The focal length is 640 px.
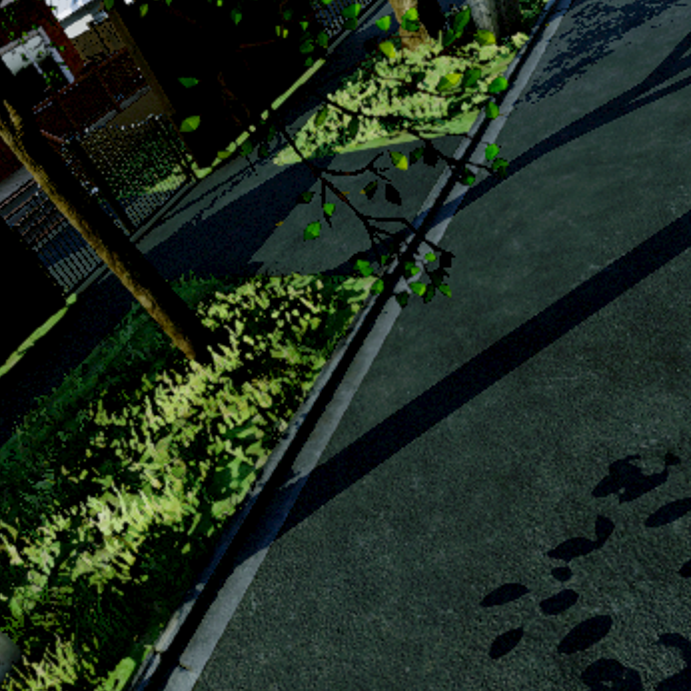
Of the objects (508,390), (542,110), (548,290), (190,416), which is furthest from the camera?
(542,110)

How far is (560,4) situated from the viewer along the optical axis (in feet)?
27.3

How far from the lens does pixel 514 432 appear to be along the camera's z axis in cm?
345

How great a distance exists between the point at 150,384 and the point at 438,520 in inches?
111

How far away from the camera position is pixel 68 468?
469 centimetres

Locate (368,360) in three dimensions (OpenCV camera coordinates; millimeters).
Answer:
(123, 77, 4396)

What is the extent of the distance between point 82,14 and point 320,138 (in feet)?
70.7

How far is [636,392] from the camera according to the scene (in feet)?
11.0

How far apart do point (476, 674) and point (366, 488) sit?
1080mm

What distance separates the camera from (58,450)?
16.0 feet

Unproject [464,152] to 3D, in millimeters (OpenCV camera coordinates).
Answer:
(1085, -1845, 6079)

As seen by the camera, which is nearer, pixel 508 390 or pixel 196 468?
pixel 508 390

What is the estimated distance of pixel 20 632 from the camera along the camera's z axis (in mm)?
3687

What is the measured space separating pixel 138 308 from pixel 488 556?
4.39 m

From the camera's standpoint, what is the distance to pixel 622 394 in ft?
11.1

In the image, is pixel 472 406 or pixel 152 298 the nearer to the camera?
pixel 472 406

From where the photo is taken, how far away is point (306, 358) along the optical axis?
449 centimetres

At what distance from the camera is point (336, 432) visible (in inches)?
158

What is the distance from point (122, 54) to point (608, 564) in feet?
43.1

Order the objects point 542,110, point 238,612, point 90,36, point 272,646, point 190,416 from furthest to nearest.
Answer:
point 90,36, point 542,110, point 190,416, point 238,612, point 272,646

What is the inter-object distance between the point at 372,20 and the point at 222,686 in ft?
39.3

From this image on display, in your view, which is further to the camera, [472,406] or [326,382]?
[326,382]

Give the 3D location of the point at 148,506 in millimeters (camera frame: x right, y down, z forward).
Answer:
(-1241, 980, 3966)
